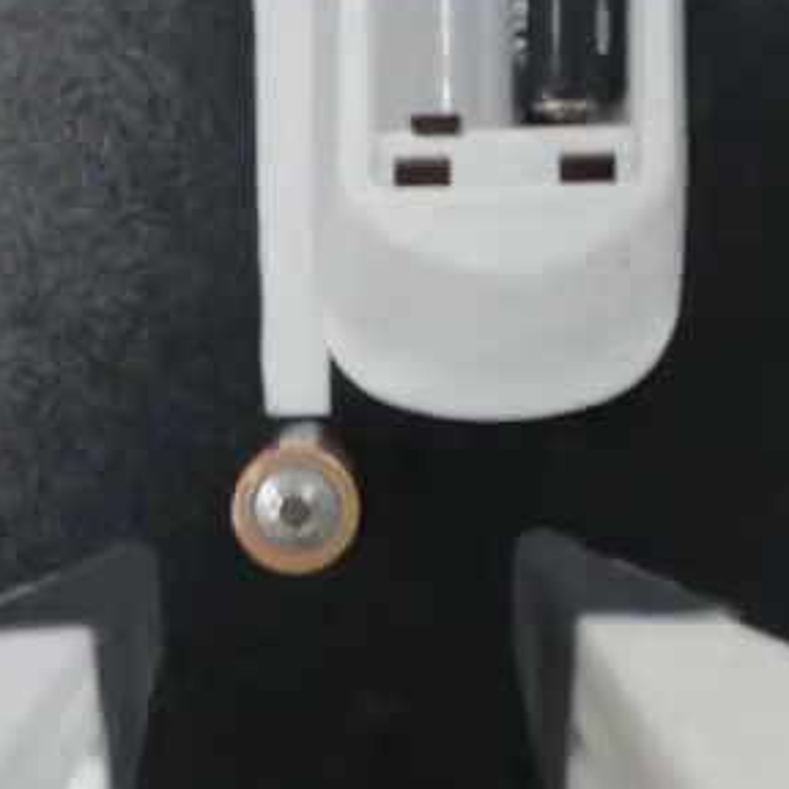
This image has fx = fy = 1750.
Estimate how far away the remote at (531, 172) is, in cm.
23.5
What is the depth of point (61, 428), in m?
0.240
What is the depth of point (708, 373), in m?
0.238
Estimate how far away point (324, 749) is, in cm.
24.6
